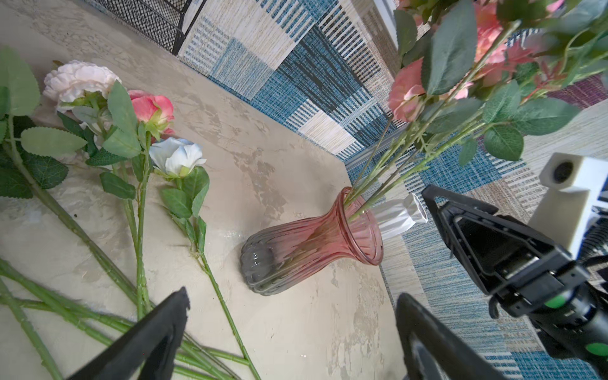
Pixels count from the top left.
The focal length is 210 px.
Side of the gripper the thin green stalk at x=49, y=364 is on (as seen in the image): left
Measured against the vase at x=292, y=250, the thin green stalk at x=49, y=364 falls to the left in the image.
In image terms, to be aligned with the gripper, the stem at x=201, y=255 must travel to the right.
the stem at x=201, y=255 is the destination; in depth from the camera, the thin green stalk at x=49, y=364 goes farther
